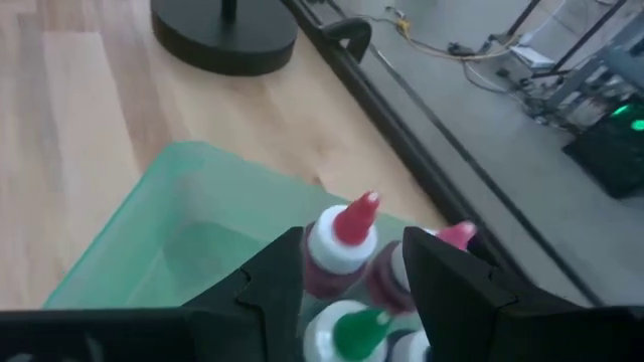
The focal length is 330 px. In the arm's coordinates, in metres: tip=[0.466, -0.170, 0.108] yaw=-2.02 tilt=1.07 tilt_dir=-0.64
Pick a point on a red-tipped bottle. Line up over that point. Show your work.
Red-tipped bottle: pixel (337, 242)
Going straight down, the gripper lands at: (310, 289)
Error right in the image ~ 0.003 m
Error up in the image ~ 0.012 m
Image right, in the arm's axes = (cos(yaw), sin(yaw)) = (cos(-2.02), sin(-2.02)) = (-0.434, -0.901)
Image up, in the arm's axes = (-sin(yaw), cos(yaw)) = (0.901, -0.434)
Move = error right * image right + error up * image up = 0.003 * (-0.434, -0.901) + 0.012 * (0.901, -0.434) = (0.010, -0.008) m
Goal = tip + move = (0.466, -0.170) + (0.010, -0.008) = (0.476, -0.178) m
Length of the move = sqrt(0.010**2 + (-0.008)**2) = 0.013 m
Lined up to begin with (within 0.02 m)? 0.013 < 0.02, so yes
